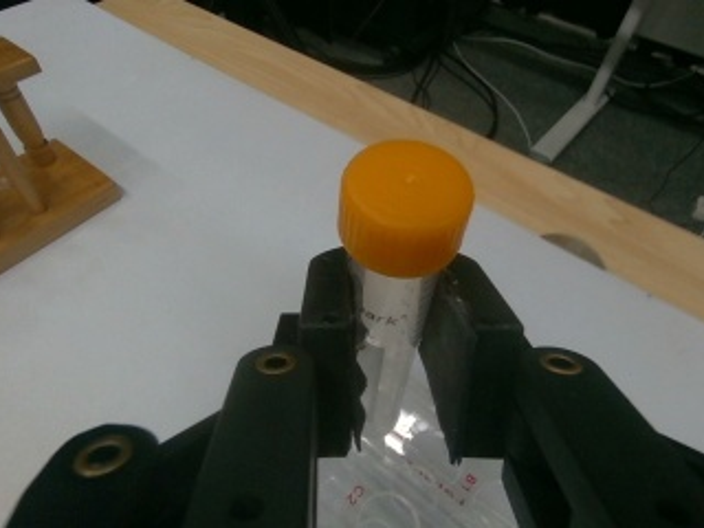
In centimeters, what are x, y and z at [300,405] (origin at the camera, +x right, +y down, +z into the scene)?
(-0.7, 1.8, 6.0)

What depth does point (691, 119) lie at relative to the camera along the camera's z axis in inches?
59.60

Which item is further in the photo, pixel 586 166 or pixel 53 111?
pixel 586 166

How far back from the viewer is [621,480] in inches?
1.93

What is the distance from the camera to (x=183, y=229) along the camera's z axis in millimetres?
293

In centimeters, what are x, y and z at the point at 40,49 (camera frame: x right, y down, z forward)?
(-27.6, -19.0, 41.5)

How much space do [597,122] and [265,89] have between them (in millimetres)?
1395

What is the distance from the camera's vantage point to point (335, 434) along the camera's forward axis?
8.0 cm

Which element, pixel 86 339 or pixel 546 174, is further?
pixel 546 174

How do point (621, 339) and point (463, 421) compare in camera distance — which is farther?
point (621, 339)

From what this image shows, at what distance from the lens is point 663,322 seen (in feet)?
0.887

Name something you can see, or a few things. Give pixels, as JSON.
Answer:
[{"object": "clear plastic rack", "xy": [405, 485]}]

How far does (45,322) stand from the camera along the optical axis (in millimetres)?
247

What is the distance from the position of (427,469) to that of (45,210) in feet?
0.831

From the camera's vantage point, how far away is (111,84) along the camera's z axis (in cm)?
38.6

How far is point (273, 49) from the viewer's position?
0.475m

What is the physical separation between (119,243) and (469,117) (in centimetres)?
136.2

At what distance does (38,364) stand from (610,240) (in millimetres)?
357
